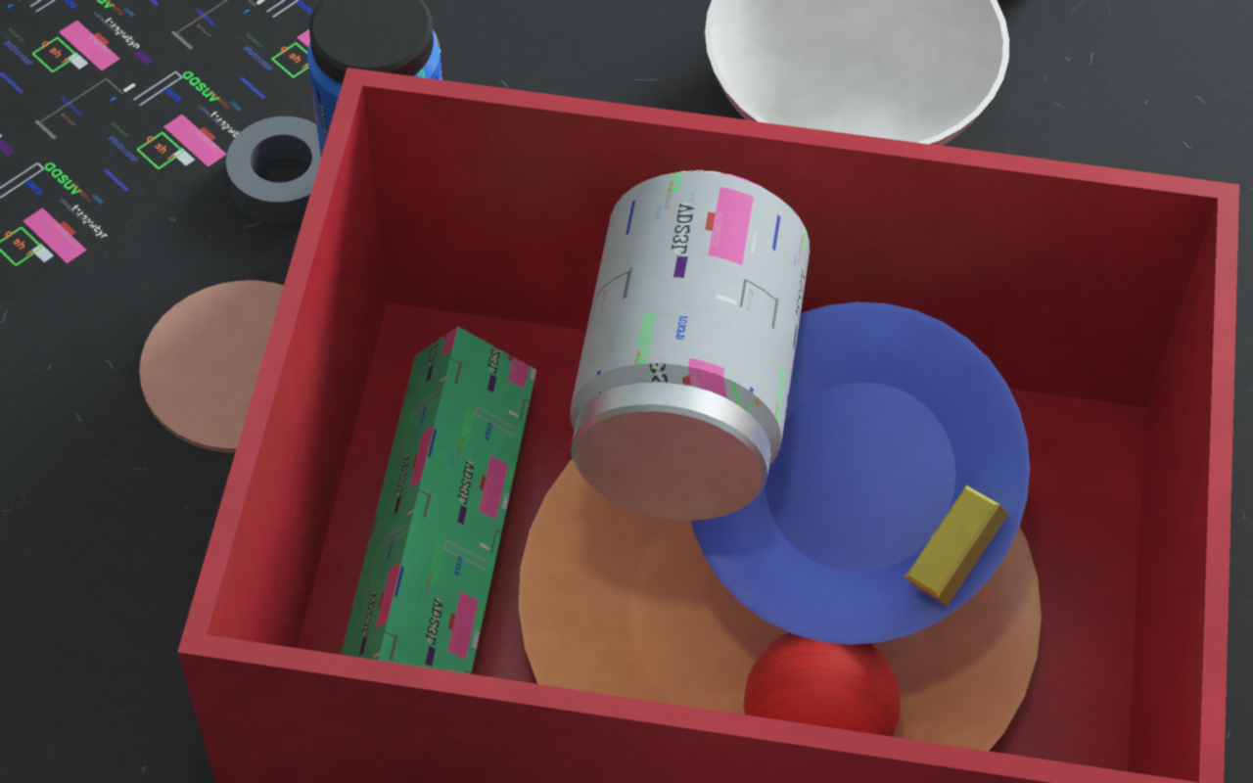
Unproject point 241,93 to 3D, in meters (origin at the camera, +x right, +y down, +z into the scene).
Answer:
(-0.341, -0.264, 2.202)

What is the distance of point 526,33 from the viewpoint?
1.36m

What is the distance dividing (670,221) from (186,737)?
32.4 centimetres

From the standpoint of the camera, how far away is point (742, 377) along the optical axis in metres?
1.01

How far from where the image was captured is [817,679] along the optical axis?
1.06 m

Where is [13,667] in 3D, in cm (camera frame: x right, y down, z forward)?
(-28.2, 12.7, 114.1)

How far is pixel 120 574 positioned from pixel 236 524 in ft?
0.66

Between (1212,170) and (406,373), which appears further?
(1212,170)

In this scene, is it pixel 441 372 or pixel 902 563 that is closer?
pixel 902 563

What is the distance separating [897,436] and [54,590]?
40.0cm

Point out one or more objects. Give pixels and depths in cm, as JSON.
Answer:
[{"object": "plate", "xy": [871, 477], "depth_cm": 109.5}, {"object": "jar", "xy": [689, 345], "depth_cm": 100.6}]

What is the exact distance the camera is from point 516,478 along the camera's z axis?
119.8cm

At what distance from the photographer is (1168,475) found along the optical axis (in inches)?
44.10

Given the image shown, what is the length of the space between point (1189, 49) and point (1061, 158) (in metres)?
0.11

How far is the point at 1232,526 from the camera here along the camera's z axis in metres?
1.19

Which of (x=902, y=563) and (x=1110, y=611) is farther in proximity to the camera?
(x=1110, y=611)

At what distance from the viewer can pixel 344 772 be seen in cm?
102.6

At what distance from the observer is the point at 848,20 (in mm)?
1356
